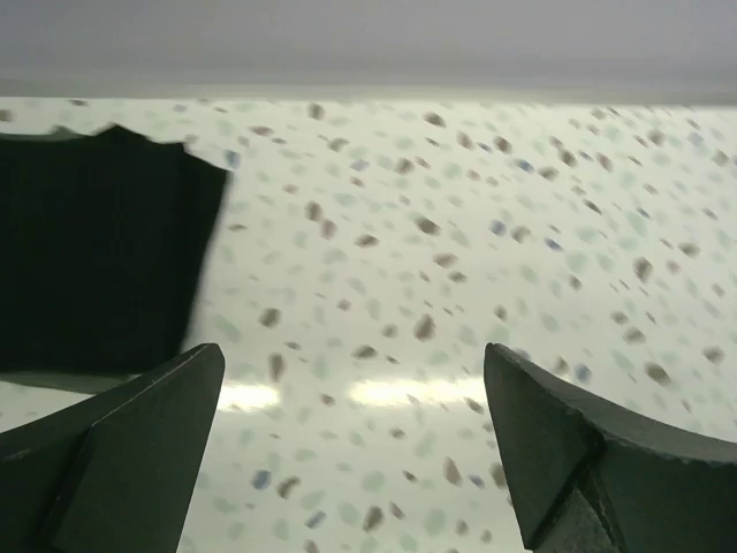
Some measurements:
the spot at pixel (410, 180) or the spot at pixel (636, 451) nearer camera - the spot at pixel (636, 451)
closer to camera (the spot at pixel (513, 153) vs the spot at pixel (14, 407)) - the spot at pixel (14, 407)
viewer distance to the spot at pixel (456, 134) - 47.9 cm
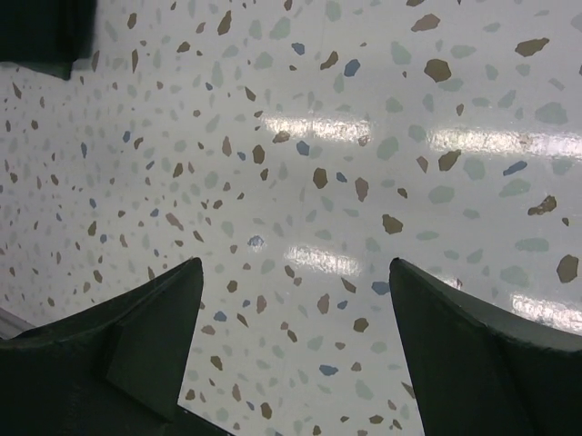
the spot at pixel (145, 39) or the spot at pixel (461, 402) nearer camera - the spot at pixel (461, 402)
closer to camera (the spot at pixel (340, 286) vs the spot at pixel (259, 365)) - the spot at pixel (340, 286)
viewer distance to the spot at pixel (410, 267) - 12.7 cm
